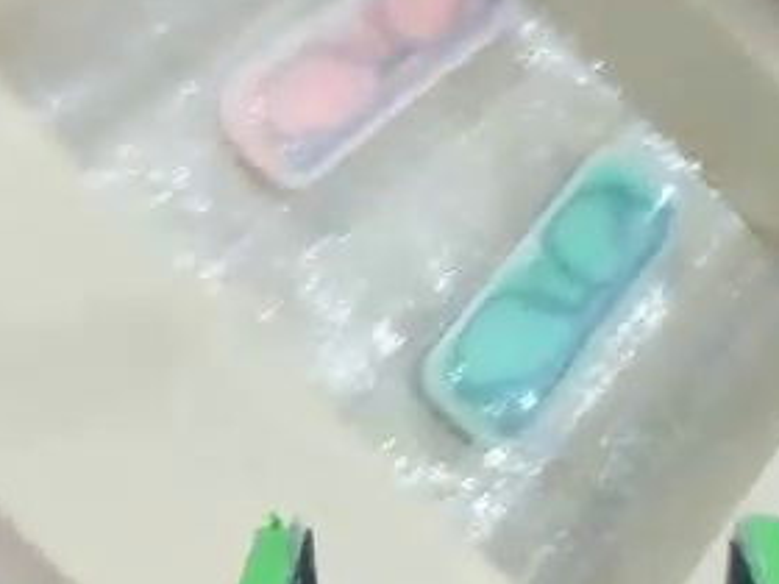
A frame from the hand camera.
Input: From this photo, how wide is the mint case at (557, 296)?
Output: 5 centimeters
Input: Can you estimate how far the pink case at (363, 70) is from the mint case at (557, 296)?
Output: 15 centimeters
